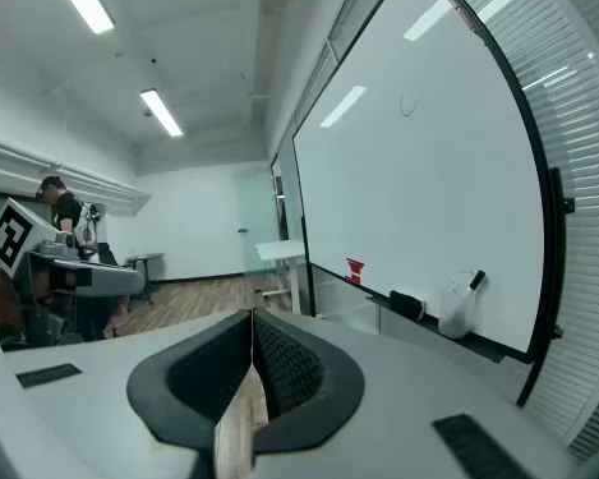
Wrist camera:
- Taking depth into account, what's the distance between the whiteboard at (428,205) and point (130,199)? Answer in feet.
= 14.8
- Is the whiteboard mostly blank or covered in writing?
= Mostly blank
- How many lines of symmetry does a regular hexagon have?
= A regular hexagon has six lines of symmetry.
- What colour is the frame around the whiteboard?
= The frame around the whiteboard is black.
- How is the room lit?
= The room is lit by bright rectangular lights on the ceiling.
